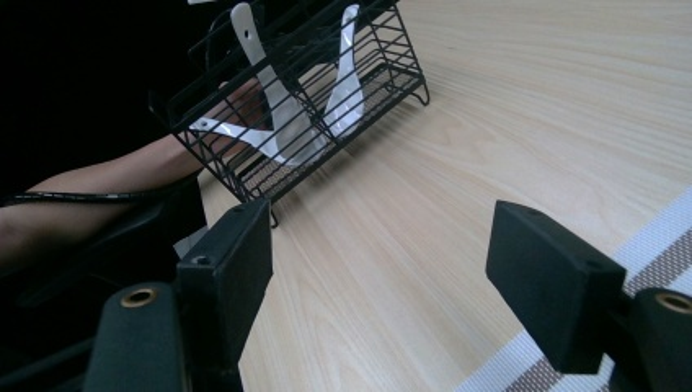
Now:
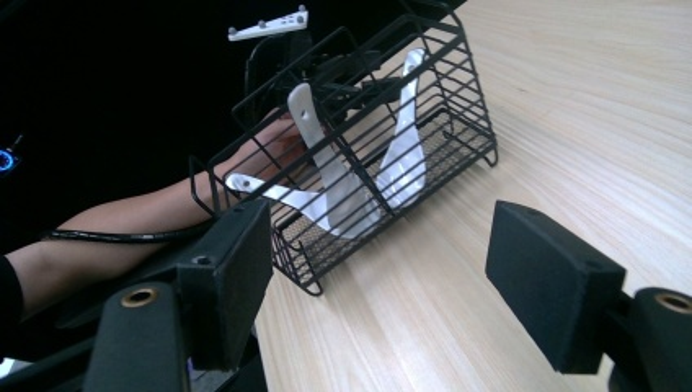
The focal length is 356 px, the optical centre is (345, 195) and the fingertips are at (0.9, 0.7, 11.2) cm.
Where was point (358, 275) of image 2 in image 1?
[308, 204]
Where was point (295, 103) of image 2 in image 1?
[237, 19]
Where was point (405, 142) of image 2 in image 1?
[348, 87]
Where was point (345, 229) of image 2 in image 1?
[290, 155]
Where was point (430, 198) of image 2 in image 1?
[369, 130]
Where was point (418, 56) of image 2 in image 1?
[354, 10]
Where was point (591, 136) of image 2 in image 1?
[509, 72]
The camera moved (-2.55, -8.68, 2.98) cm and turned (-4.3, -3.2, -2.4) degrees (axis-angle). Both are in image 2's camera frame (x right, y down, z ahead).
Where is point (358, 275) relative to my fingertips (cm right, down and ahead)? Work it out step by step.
Match in image 1: (308, 204)
Lens distortion: small
Without the rotation = (308, 204) rotated by (4.3, 3.2, 2.4) degrees = (328, 176)
Disparity in y = 176 - 275 = -99 px
Pixels from centre = 176 - 195 = -19 px
Depth = (focal length · move down - pixels from centre · move ahead) / disparity = (356 · (-8.68) - (-19) · 2.98) / (-99) = (-3090.08 - (-56.62)) / (-99) = -3033.46 / (-99) = 30.6 cm
Right of the camera = (x - centre x) · depth / focal length = (358 - 345) · 30.6 / 356 = 1.1 cm
Down from the camera = (y - centre y) · depth / focal length = (275 - 195) · 30.6 / 356 = 6.9 cm
From the fingertips = (right, down, depth) - fingertips = (1.1, 6.9, 30.6) - (0.9, 0.7, 11.2) = (0.2, 6.2, 19.4) cm
Would closing now pinch that exact spot? no
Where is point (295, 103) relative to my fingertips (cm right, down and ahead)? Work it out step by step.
Match in image 1: (237, 19)
Lens distortion: small
Without the rotation = (237, 19) rotated by (4.3, 3.2, 2.4) degrees = (263, -17)
Disparity in y = -17 - 103 = -120 px
Pixels from centre = -17 - 195 = -212 px
Depth = (focal length · move down - pixels from centre · move ahead) / disparity = (356 · (-8.68) - (-212) · 2.98) / (-120) = (-3090.08 - (-631.76)) / (-120) = -2458.32 / (-120) = 20.5 cm
Right of the camera = (x - centre x) · depth / focal length = (295 - 345) · 20.5 / 356 = -2.9 cm
Down from the camera = (y - centre y) · depth / focal length = (103 - 195) · 20.5 / 356 = -5.3 cm
From the fingertips = (right, down, depth) - fingertips = (-2.9, -5.3, 20.5) - (0.9, 0.7, 11.2) = (-3.8, -6.0, 9.3) cm
Would closing now pinch that exact spot? no
